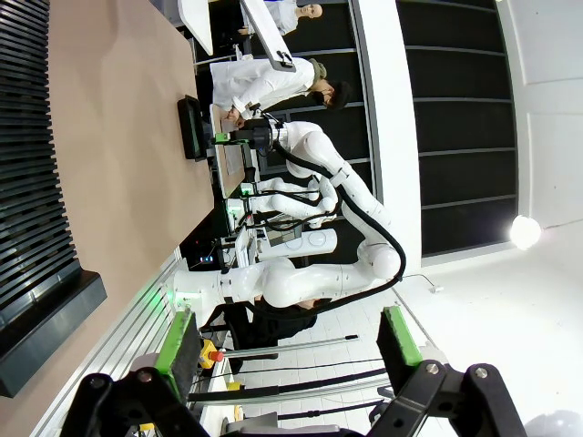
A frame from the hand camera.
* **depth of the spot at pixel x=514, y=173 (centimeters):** 499.6
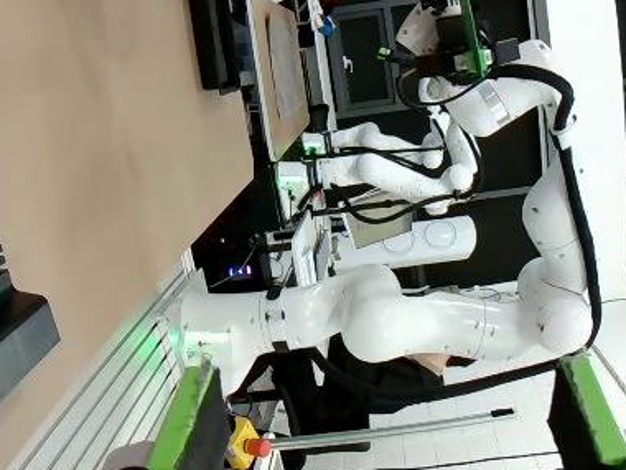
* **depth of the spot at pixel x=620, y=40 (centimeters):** 439.6
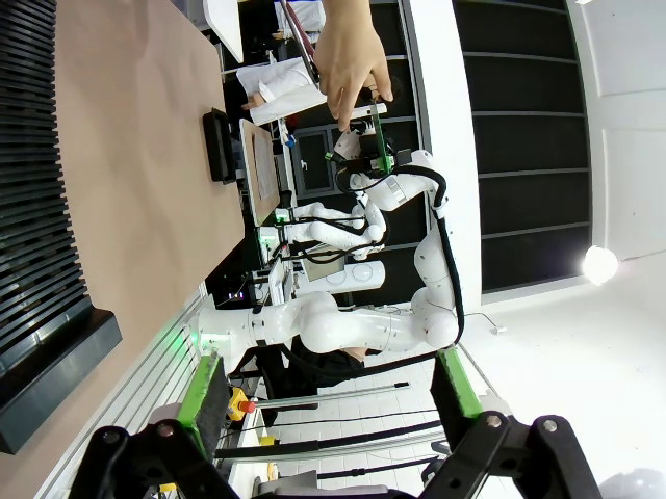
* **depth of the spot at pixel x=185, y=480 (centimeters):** 8.1
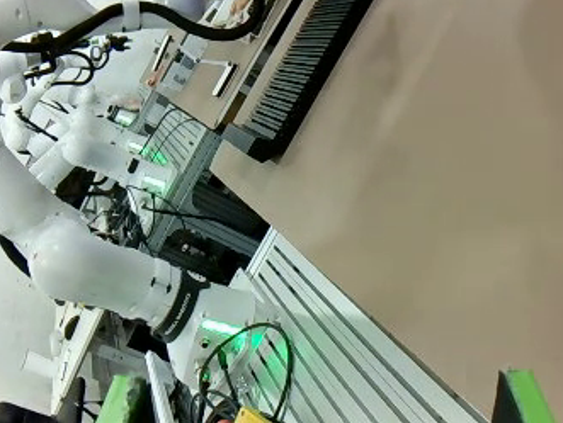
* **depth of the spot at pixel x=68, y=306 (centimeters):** 246.3
